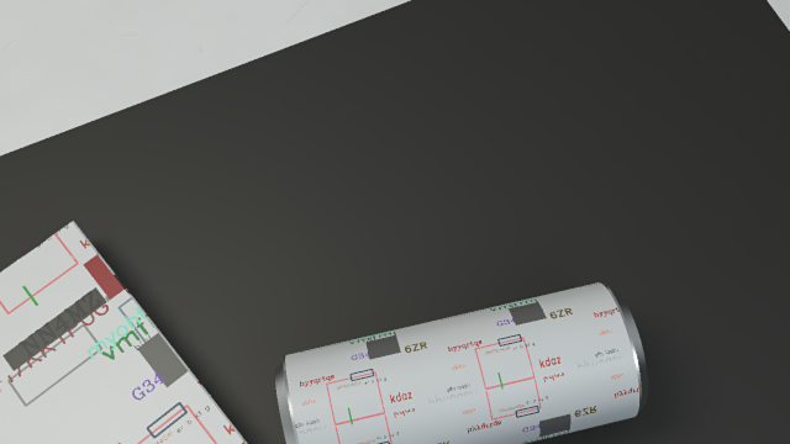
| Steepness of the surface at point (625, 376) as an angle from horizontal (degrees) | 38° |
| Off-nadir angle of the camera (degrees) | 25° |
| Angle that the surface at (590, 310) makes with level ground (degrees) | 22° |
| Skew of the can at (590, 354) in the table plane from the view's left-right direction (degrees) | 13° |
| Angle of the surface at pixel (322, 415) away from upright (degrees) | 77° |
